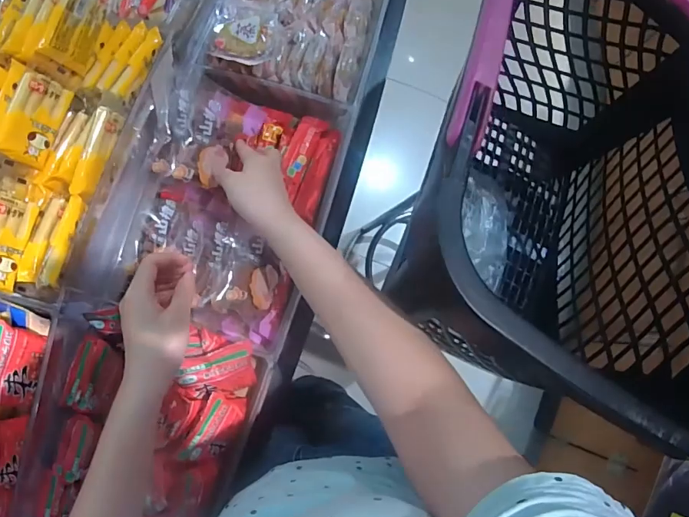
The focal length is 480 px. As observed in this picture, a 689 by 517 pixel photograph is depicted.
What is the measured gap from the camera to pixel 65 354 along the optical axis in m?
0.41

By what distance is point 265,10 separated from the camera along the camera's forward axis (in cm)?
55.2

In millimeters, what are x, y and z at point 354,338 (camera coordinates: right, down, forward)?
(8, 64, 378)

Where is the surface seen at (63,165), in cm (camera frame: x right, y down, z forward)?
(-24.5, -9.4, 37.0)

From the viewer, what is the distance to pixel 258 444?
59.4cm

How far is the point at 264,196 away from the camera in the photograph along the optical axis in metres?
0.43

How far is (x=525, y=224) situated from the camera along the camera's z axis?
0.84 meters

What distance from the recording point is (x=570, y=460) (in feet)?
3.87

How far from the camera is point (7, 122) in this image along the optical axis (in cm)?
32.4

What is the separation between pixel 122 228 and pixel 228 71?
9.26 inches

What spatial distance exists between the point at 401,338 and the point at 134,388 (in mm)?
216

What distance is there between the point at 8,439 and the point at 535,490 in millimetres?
425

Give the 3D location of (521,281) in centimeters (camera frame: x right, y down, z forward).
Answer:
(31.8, 2.8, 80.7)

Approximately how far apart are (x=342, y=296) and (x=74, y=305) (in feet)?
1.05

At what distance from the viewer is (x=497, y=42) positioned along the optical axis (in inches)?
13.47

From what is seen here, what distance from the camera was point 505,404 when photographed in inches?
66.20
